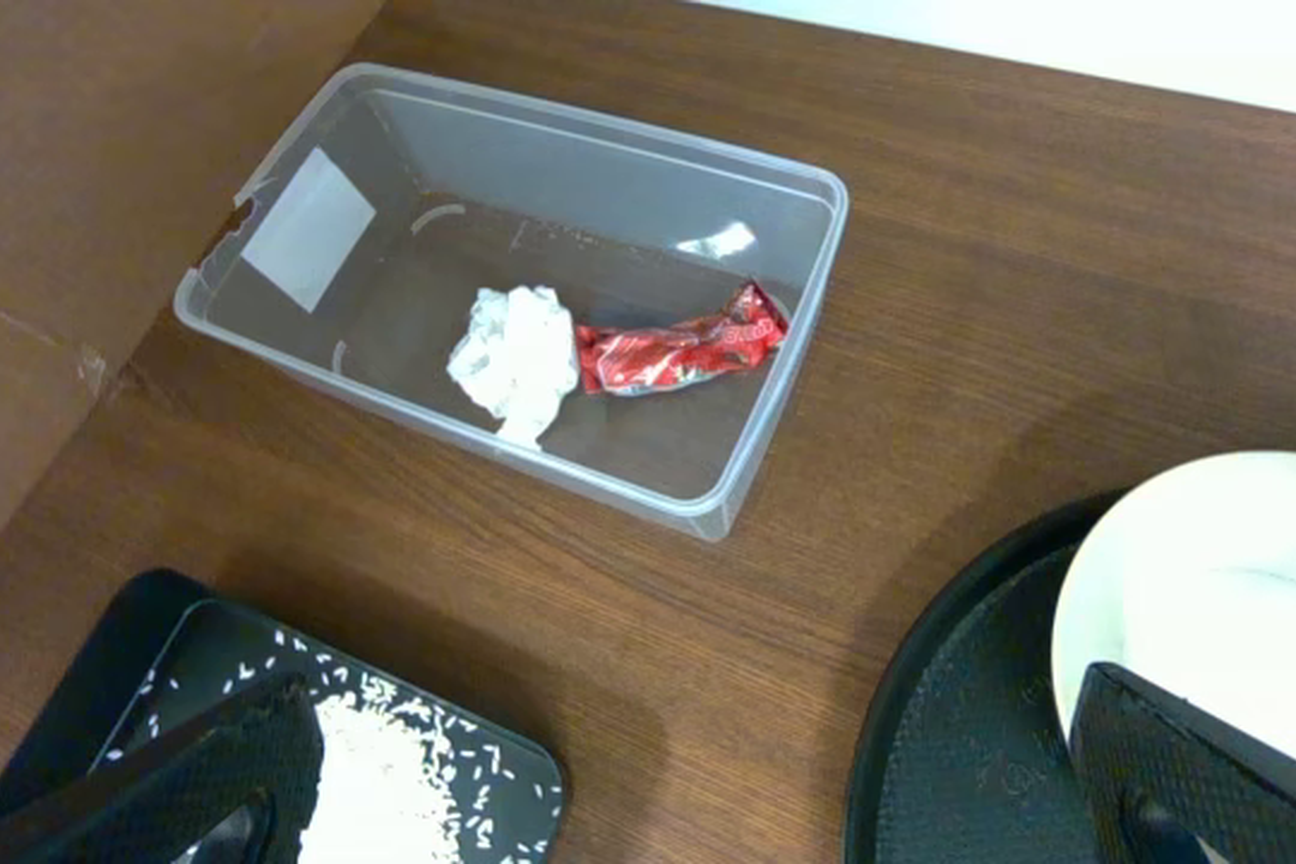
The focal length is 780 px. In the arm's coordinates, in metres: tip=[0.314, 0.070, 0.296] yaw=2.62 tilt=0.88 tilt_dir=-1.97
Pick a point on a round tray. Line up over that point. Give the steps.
Round tray: pixel (966, 795)
Spot straight below the gripper: (785, 760)
Gap right in the image ≈ 0.081 m
Gap up in the image ≈ -0.013 m
Image right, in the arm's axes = (cos(yaw), sin(yaw)) = (cos(2.62), sin(2.62)) = (-0.867, 0.498)
Image up, in the arm's axes = (-sin(yaw), cos(yaw)) = (-0.498, -0.867)
Move = gap right × image right + gap up × image up = 0.081 × (-0.867, 0.498) + (-0.013) × (-0.498, -0.867) = (-0.064, 0.052) m
New position = tip + move = (0.314, 0.070) + (-0.064, 0.052) = (0.250, 0.122) m
Length of the move = √((-0.064)² + 0.052²) = 0.082 m
Already lined up (within 0.02 m)? 0.082 ≥ 0.02, so no
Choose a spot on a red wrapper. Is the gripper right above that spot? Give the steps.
Red wrapper: pixel (666, 358)
Spot straight below the gripper: (785, 760)
Gap right in the image ≈ -0.058 m
Gap up in the image ≈ 0.204 m
Image right, in the arm's axes = (cos(yaw), sin(yaw)) = (cos(2.62), sin(2.62)) = (-0.867, 0.498)
Image up, in the arm's axes = (-sin(yaw), cos(yaw)) = (-0.498, -0.867)
Move = gap right × image right + gap up × image up = -0.058 × (-0.867, 0.498) + 0.204 × (-0.498, -0.867) = (-0.051, -0.206) m
New position = tip + move = (0.314, 0.070) + (-0.051, -0.206) = (0.263, -0.136) m
Length of the move = √((-0.051)² + (-0.206)²) = 0.212 m
Lined up (within 0.02 m)? 0.212 ≥ 0.02, so no
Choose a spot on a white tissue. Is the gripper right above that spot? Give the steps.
White tissue: pixel (512, 368)
Spot straight below the gripper: (785, 760)
Gap right in the image ≈ -0.148 m
Gap up in the image ≈ 0.205 m
Image right, in the arm's axes = (cos(yaw), sin(yaw)) = (cos(2.62), sin(2.62)) = (-0.867, 0.498)
Image up, in the arm's axes = (-sin(yaw), cos(yaw)) = (-0.498, -0.867)
Move = gap right × image right + gap up × image up = -0.148 × (-0.867, 0.498) + 0.205 × (-0.498, -0.867) = (0.026, -0.251) m
New position = tip + move = (0.314, 0.070) + (0.026, -0.251) = (0.340, -0.181) m
Length of the move = √(0.026² + (-0.251)²) = 0.252 m
Lined up (within 0.02 m)? 0.252 ≥ 0.02, so no
